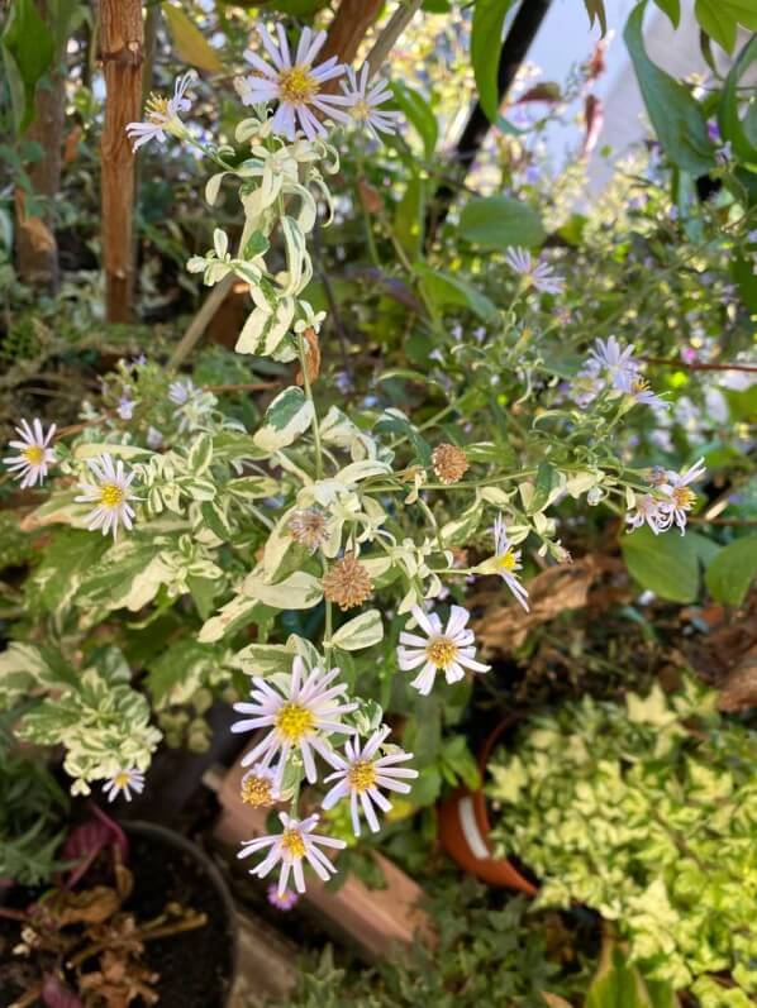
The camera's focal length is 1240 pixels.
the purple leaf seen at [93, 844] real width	1.5 inches
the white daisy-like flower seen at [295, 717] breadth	1.4 inches
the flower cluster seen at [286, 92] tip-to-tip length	3.0 inches
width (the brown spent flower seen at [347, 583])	0.6 inches
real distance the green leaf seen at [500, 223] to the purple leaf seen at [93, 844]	14.1 inches
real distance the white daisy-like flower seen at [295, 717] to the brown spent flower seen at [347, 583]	1.7 inches
